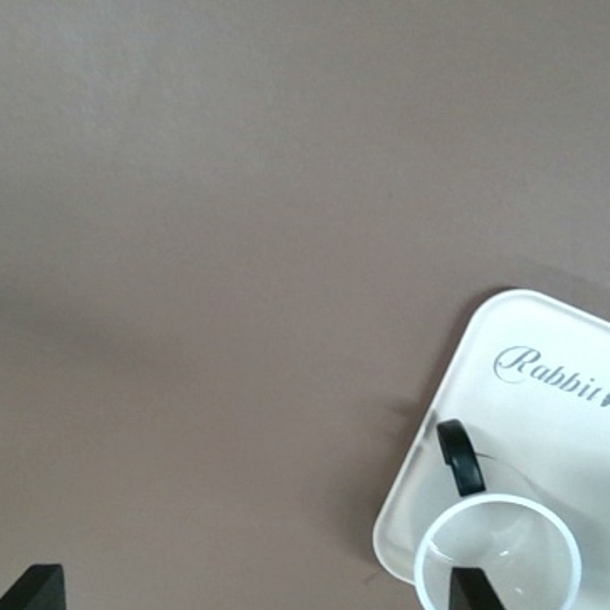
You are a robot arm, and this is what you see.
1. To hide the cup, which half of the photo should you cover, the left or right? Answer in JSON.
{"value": "right"}
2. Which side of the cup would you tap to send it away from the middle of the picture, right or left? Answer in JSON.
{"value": "left"}
